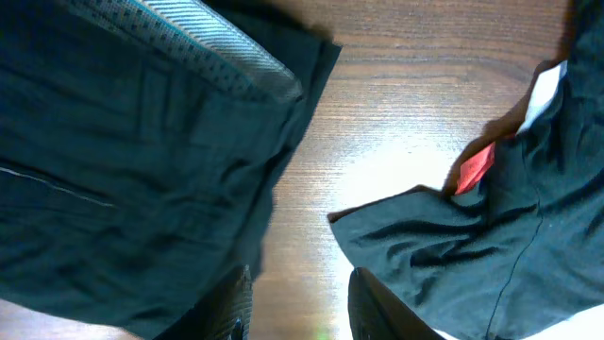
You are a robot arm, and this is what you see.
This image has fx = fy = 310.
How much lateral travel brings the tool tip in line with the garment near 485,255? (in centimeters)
Right 14.6 centimeters
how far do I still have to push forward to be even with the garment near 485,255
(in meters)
Approx. 0.119 meters
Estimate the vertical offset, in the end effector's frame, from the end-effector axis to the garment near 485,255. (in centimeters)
Down 9.1 centimeters
